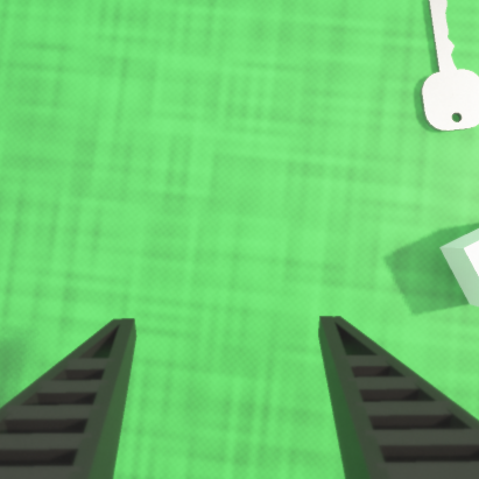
the key along-axis offset from the jaw tips (centimetres) = 11.9
the key left-right relation to gripper = right
measured fingertip distance to the spot at pixel x=231, y=247 (centimetres) = 10.0
